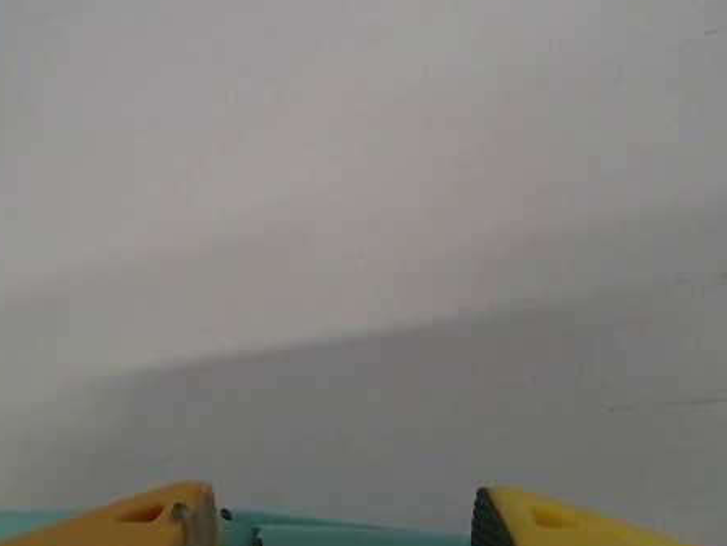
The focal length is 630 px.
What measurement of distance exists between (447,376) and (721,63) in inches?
4.87

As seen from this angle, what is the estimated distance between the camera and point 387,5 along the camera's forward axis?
0.884 ft

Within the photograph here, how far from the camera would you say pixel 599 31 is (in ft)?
0.703

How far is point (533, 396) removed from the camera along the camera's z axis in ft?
0.596

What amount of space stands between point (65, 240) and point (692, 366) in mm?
295

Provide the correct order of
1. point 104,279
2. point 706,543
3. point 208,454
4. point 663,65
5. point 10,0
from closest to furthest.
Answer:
1. point 706,543
2. point 663,65
3. point 208,454
4. point 104,279
5. point 10,0

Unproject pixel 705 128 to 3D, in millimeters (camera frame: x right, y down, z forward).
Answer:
(99, -42, 185)

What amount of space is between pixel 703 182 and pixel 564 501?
9.7 centimetres

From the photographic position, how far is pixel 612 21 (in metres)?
0.213

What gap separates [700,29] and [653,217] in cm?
6.4

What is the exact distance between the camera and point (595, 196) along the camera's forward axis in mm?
194

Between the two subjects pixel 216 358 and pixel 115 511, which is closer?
pixel 115 511

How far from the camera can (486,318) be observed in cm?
19.8

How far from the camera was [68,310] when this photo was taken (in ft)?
1.001

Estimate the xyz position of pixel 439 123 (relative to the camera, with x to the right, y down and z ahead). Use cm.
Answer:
(2.8, -5.4, 23.3)

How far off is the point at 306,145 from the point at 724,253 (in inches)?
6.28

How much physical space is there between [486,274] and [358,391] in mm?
57

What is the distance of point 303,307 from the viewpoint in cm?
23.5

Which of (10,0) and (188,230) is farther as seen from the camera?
(10,0)

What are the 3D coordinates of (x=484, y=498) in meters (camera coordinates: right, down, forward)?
(0.017, 0.032, 0.088)

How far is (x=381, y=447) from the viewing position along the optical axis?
199mm

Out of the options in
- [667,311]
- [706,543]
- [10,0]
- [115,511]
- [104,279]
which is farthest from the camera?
[10,0]

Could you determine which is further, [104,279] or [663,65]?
[104,279]
